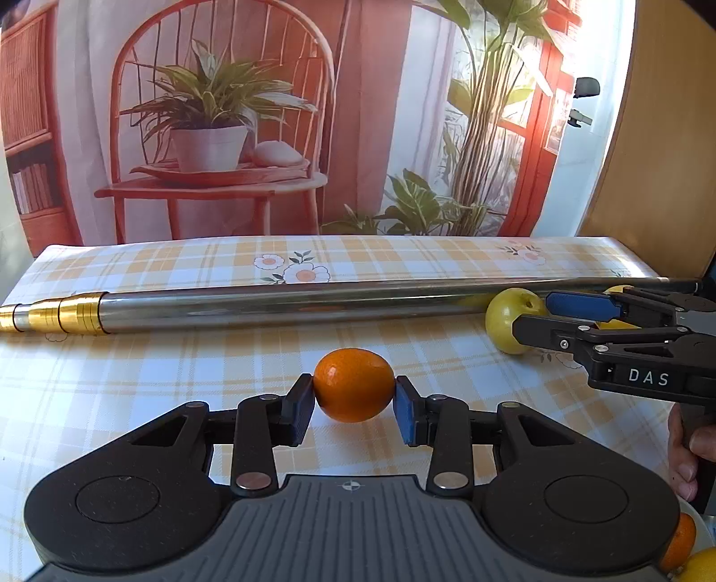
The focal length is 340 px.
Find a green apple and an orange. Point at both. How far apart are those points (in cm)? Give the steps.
Green apple: pixel (515, 301), depth ≈ 21.0 cm
Orange: pixel (354, 383), depth ≈ 13.4 cm
Offset across the image ≈ 11.6 cm
Depth offset = 21.0 - 13.4 = 7.6 cm
Straight-line distance = √(offset across the image² + depth offset²) = √(11.6² + 7.6²) = 13.9 cm
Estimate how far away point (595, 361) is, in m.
0.124
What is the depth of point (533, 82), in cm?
48.7
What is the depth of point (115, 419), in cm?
14.9
